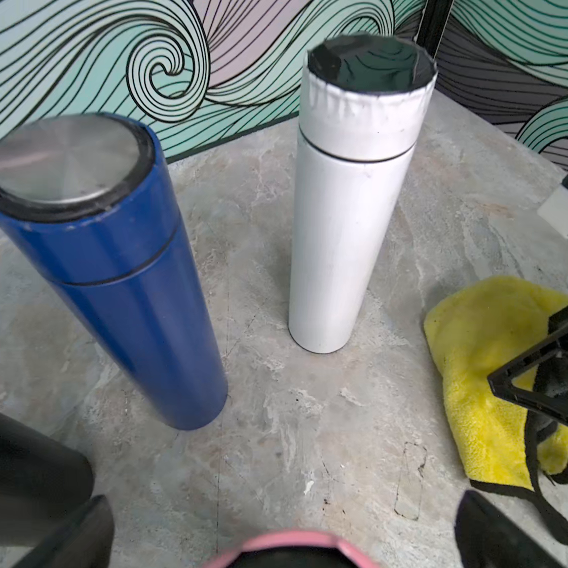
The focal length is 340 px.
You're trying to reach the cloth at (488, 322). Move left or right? right
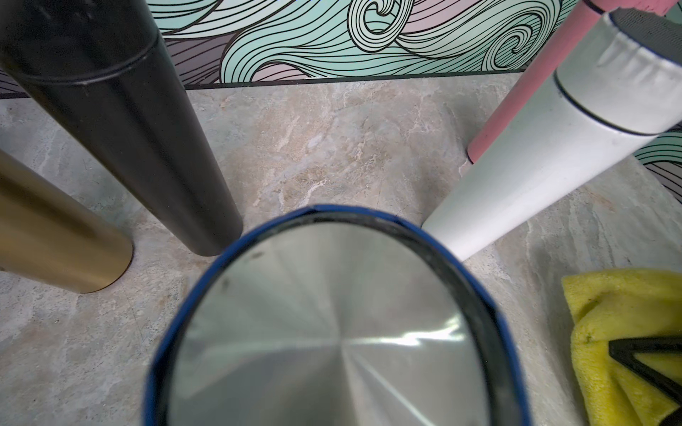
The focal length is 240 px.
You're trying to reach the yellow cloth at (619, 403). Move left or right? right
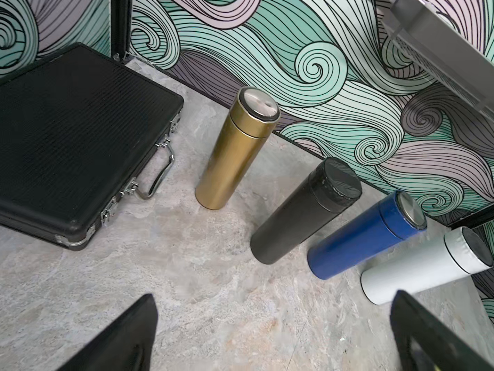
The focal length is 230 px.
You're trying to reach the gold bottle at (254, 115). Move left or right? left
